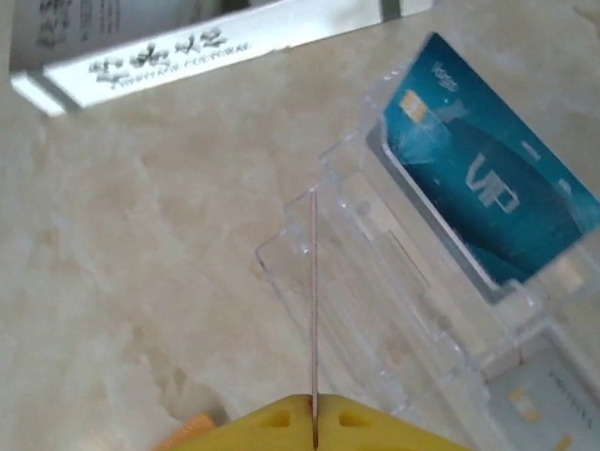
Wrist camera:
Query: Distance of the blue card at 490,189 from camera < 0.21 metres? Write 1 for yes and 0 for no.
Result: 1
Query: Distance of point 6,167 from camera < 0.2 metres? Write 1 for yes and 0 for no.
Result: 0
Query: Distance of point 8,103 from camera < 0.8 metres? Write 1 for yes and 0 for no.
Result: 1
